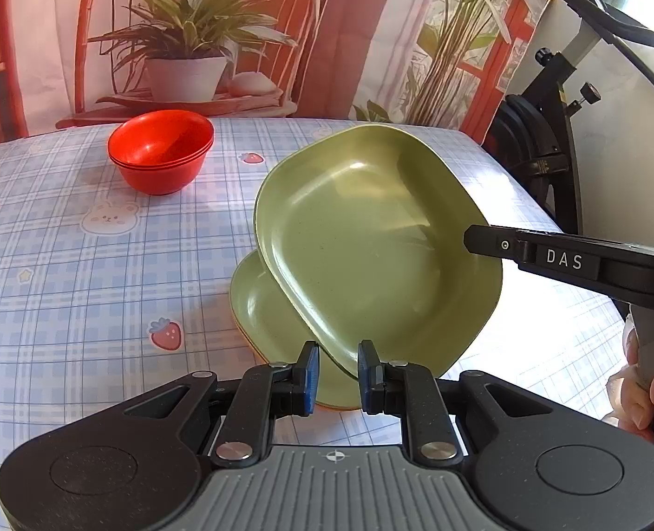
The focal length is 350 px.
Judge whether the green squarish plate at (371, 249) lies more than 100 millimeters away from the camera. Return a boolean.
true
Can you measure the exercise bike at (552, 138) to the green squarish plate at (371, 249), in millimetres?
812
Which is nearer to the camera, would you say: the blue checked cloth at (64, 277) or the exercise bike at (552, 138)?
blue checked cloth
